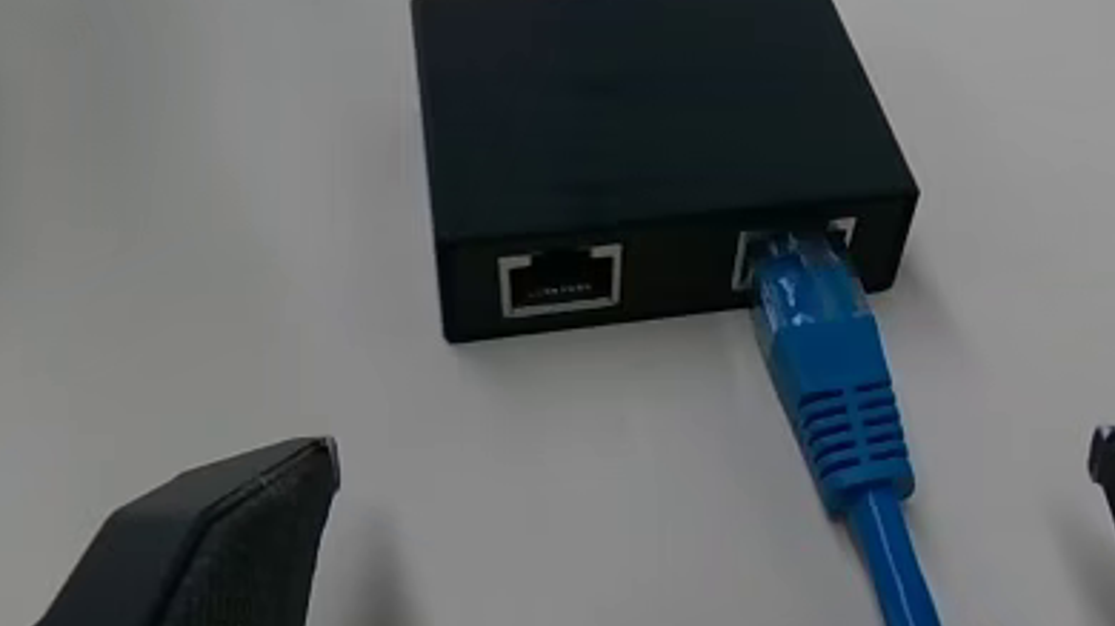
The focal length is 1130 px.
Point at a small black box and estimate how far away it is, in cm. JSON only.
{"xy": [627, 127], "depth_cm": 13.2}
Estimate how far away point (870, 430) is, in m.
0.118
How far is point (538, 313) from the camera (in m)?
0.134
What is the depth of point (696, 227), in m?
0.126
